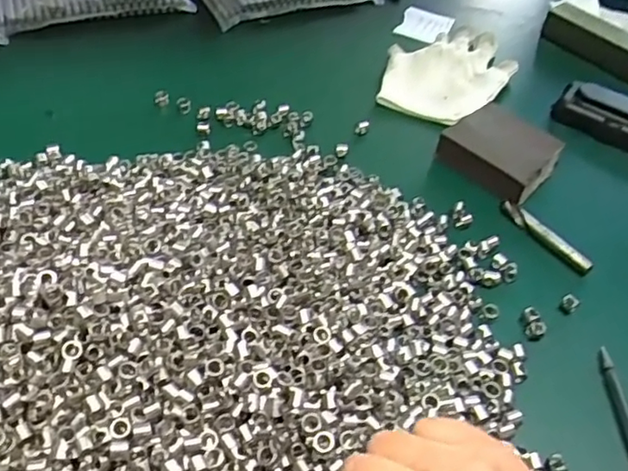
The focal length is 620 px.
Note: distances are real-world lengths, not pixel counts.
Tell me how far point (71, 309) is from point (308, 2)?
1.470 feet

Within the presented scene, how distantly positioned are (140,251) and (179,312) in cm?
5.3

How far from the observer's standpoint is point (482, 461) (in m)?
0.243

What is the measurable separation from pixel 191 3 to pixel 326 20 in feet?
0.471

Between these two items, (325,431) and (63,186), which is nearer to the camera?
(325,431)

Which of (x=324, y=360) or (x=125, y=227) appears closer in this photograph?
(x=324, y=360)

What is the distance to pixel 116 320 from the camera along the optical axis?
0.353 metres

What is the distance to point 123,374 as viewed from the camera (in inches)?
13.10

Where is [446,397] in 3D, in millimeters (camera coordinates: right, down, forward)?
(75, 91, 349)

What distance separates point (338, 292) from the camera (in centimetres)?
39.1

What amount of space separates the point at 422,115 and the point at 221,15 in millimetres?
244

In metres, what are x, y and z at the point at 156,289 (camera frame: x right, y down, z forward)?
(-0.093, 0.032, 0.365)

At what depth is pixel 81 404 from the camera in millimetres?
324

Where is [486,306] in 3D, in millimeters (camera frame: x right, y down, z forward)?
(113, 47, 407)

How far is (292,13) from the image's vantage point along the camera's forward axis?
0.664 m

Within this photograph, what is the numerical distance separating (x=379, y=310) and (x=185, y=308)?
0.119 metres

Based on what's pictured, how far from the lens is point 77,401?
32.4 cm

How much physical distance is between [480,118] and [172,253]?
0.278 m

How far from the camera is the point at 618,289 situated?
1.430ft

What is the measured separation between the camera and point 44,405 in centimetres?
32.2

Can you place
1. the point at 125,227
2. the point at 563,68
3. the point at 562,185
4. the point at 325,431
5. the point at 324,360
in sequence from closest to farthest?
the point at 325,431 < the point at 324,360 < the point at 125,227 < the point at 562,185 < the point at 563,68

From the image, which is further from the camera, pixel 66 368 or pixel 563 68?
pixel 563 68

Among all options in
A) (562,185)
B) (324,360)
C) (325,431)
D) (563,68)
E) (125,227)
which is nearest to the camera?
(325,431)
